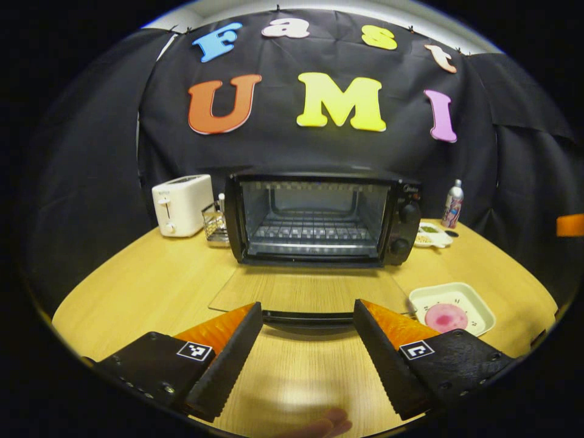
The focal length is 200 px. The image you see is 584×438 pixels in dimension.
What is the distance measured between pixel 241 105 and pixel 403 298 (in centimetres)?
81.1

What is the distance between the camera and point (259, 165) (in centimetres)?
66.7

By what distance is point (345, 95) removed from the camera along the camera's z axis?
56.9 cm

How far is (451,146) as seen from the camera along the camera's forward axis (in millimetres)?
554

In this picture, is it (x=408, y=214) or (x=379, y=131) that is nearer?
(x=408, y=214)

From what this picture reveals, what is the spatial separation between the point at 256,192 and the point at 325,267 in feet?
0.708

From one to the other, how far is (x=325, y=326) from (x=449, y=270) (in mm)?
321

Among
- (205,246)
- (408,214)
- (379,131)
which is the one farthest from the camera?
(379,131)

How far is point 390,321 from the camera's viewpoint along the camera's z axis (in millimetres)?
96

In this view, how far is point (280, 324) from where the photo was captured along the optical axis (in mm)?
195

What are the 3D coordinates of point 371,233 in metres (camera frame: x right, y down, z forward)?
(0.157, 0.032, 0.359)

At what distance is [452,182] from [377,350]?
87.1cm

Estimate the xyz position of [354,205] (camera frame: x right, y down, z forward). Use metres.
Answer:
(0.171, -0.043, 0.510)

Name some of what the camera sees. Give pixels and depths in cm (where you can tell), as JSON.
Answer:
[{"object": "white square plate", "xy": [472, 299]}, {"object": "black electric oven", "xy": [317, 219], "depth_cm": 49.2}, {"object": "small wire rack", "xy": [215, 222]}, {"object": "door handle", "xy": [308, 317], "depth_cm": 19.9}, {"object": "white toaster", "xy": [182, 204], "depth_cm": 43.9}]

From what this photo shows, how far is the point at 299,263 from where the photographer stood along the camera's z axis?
0.347 metres

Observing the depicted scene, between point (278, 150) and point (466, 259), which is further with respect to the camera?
point (278, 150)

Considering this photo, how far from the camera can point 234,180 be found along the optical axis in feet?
0.964

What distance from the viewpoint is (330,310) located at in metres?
0.247
